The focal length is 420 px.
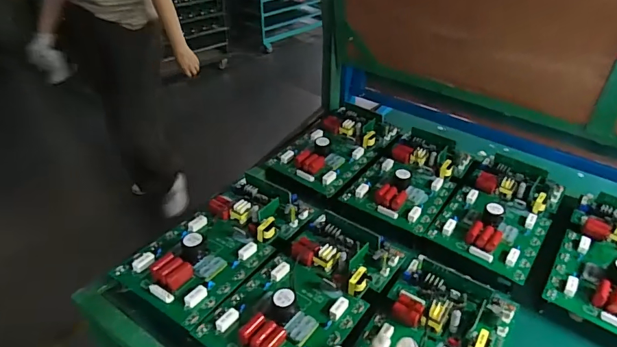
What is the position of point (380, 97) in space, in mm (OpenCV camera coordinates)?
(155, -164, 892)

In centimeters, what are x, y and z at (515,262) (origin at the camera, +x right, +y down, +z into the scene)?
(24.6, 10.5, 48.8)

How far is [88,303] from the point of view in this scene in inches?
18.24

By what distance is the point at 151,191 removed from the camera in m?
2.099

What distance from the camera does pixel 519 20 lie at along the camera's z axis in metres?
0.526

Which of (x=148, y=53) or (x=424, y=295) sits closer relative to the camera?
(x=424, y=295)

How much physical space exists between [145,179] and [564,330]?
6.410 ft

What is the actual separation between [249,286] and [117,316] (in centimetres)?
13.7

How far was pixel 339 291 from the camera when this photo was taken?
0.462m

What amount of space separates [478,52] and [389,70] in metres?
0.150

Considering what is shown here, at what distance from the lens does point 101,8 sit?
1525mm

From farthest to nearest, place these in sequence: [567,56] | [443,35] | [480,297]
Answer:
[443,35] → [567,56] → [480,297]

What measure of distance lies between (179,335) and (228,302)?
61 millimetres

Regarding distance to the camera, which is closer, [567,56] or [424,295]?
[424,295]

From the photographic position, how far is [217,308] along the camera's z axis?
0.445 metres

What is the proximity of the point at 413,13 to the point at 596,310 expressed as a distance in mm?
439

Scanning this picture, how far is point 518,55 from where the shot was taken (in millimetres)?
560

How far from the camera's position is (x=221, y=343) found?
16.51 inches

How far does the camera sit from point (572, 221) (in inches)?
21.54

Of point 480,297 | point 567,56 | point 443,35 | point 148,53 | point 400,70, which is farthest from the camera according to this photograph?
point 148,53

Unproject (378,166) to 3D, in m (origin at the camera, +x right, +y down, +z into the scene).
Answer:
(0.109, -0.010, 0.642)

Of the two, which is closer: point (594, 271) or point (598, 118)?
point (594, 271)

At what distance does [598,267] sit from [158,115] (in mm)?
1677
